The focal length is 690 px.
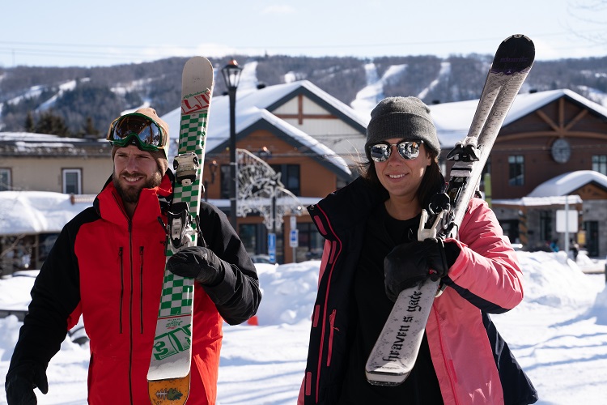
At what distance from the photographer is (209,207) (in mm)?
2779

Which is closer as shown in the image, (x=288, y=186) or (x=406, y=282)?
(x=406, y=282)

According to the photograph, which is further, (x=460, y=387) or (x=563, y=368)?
(x=563, y=368)

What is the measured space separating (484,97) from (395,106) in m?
0.64

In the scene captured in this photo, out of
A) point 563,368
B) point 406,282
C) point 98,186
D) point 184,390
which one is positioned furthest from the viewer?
point 98,186

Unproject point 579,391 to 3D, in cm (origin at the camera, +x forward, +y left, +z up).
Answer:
(438, -176, -121)

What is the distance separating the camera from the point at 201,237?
265 centimetres

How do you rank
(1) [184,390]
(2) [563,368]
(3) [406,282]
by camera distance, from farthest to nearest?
(2) [563,368] > (1) [184,390] > (3) [406,282]

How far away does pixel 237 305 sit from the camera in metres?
2.57

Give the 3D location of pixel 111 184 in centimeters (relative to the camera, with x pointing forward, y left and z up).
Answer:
(272, 76, 7)

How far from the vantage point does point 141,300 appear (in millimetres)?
2531

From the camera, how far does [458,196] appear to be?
2.23 m

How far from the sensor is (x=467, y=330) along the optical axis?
7.05 ft

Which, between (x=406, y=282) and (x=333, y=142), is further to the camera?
(x=333, y=142)

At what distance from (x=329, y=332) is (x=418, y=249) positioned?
530 millimetres

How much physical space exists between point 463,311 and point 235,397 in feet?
9.82

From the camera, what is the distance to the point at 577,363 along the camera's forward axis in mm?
5156

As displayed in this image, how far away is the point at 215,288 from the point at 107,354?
1.57 ft

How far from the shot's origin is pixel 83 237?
103 inches

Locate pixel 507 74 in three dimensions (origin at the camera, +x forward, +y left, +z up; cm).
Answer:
(288, -86, 54)

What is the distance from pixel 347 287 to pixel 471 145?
2.06 ft

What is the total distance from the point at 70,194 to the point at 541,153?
819 inches

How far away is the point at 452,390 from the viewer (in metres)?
2.10
